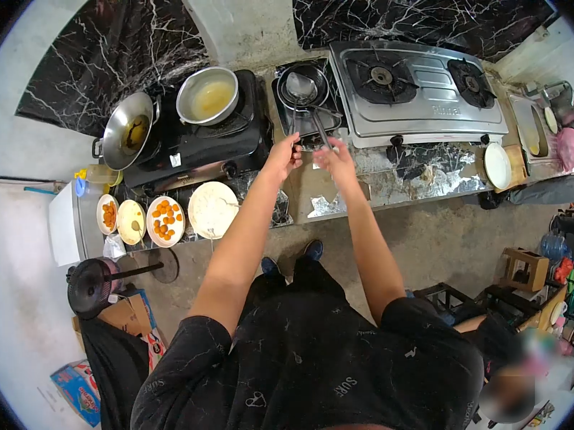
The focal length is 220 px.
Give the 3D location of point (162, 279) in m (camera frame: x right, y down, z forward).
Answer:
(-1.089, 0.558, 1.641)

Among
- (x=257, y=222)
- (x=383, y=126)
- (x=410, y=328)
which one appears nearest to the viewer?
(x=410, y=328)

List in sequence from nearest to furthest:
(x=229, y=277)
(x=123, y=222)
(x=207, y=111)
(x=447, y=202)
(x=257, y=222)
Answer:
(x=229, y=277)
(x=257, y=222)
(x=207, y=111)
(x=123, y=222)
(x=447, y=202)

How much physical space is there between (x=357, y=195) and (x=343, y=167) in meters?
0.074

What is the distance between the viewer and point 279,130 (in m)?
0.707

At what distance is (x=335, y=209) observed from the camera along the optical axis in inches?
27.31

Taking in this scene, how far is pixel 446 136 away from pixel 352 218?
0.497 m

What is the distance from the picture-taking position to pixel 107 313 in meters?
1.150

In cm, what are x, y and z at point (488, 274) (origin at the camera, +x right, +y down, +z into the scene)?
(181.8, 53.1, 130.3)

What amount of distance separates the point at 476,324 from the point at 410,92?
1098 mm

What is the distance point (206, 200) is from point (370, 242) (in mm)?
558

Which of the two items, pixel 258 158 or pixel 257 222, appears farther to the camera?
pixel 258 158

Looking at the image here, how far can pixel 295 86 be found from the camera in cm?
64.1

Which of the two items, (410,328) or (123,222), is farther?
(123,222)

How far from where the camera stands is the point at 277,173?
1.549 ft

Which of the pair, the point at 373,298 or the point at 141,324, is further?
the point at 141,324

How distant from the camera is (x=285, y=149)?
499mm

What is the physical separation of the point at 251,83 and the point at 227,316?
2.122 ft

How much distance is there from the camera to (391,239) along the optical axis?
145.0 cm

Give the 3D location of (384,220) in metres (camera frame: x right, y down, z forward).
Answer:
(0.695, 0.039, 1.462)

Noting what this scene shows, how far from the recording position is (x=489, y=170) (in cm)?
57.3

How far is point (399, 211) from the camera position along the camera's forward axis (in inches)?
57.53

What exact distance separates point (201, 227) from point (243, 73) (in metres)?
0.551
